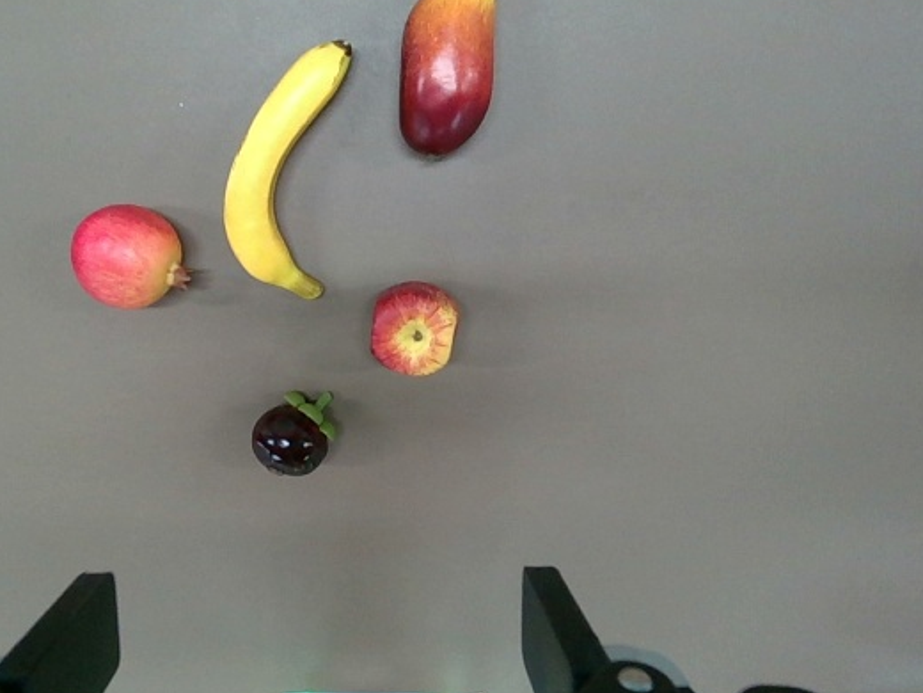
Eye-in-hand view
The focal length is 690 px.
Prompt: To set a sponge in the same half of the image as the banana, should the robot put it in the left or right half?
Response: left

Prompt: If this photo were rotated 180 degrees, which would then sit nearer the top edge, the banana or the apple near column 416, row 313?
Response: the apple

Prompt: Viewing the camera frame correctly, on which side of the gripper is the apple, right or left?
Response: right

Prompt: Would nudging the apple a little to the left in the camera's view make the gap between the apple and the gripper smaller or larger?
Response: smaller

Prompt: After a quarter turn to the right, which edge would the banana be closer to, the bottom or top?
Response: top

